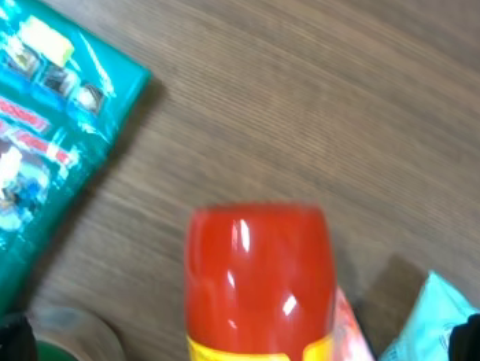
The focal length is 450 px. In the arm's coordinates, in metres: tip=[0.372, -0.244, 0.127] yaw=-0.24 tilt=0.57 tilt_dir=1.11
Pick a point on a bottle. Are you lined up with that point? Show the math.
Bottle: pixel (259, 268)
Spot straight below the gripper: (223, 294)
Gap right in the image: about 0.013 m
Gap up in the image: about 0.009 m
Image right, in the arm's axes = (cos(yaw), sin(yaw)) = (cos(-0.24), sin(-0.24)) = (0.971, -0.238)
Image up, in the arm's axes = (-sin(yaw), cos(yaw)) = (0.238, 0.971)
Move = gap right * image right + gap up * image up = 0.013 * (0.971, -0.238) + 0.009 * (0.238, 0.971) = (0.015, 0.006) m
Goal = tip + move = (0.372, -0.244) + (0.015, 0.006) = (0.387, -0.238) m
Distance to move = sqrt(0.015^2 + 0.006^2) = 0.016 m
Lined up (within 0.02 m)? 0.016 < 0.02, so yes
